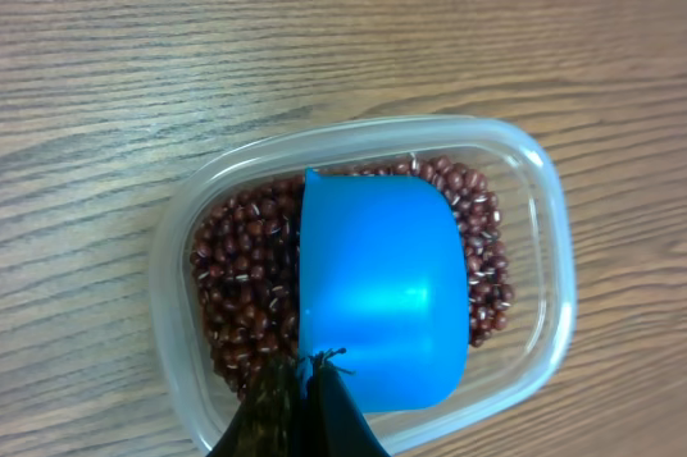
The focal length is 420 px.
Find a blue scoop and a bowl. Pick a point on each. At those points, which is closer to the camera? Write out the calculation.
Blue scoop: pixel (385, 301), depth ≈ 10.9 cm
Bowl: pixel (505, 160), depth ≈ 16.4 cm
Comparison: 10.9 < 16.4
Closer: blue scoop
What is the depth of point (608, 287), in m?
0.269
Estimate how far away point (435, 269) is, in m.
0.115
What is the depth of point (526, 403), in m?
0.256
